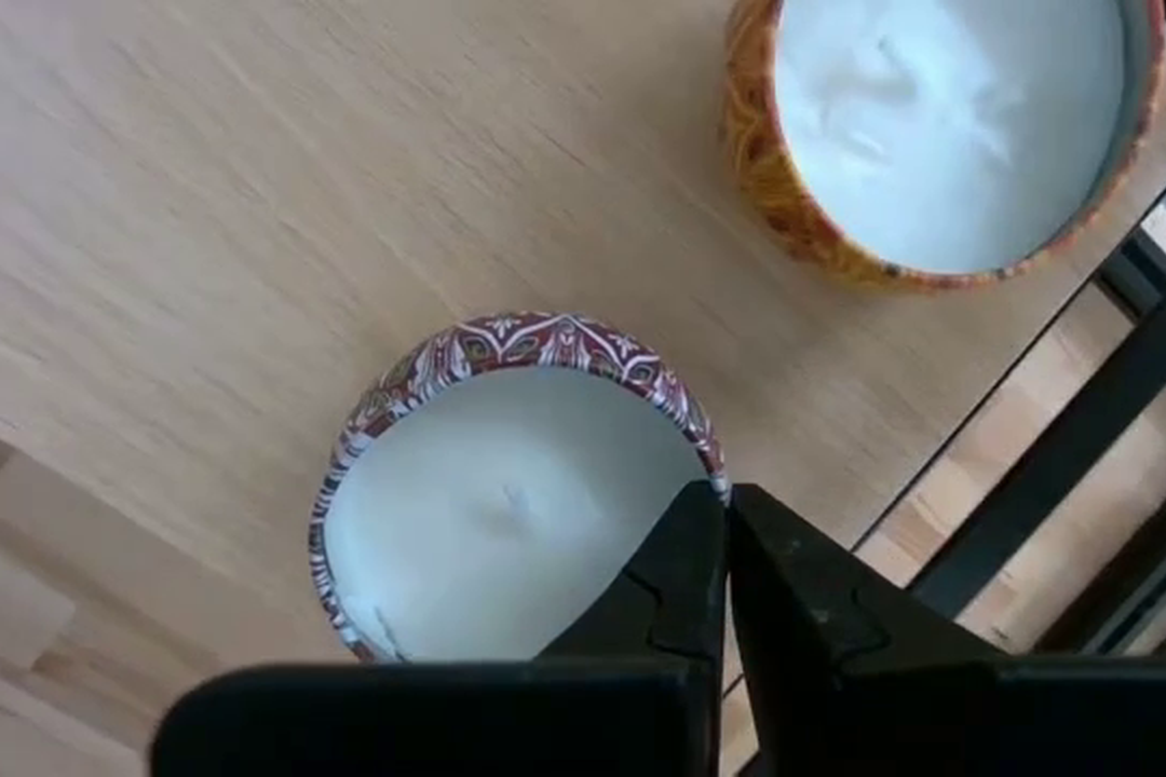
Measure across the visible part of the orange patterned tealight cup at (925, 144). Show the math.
Real size ≈ 5.9 cm
Endpoints: (724, 144), (1139, 144)
Apparent size = 1139 - 724 = 415 px
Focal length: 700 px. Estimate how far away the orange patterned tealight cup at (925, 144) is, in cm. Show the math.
Depth = focal length * real size / apparent size = 700 * 5.9 / 415 = 10.0 cm
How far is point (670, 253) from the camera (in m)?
0.127
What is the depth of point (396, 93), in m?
0.117
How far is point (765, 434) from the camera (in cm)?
13.6
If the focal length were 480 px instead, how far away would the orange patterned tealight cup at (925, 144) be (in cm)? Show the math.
Depth = focal length * real size / apparent size = 480 * 5.9 / 415 = 6.8 cm
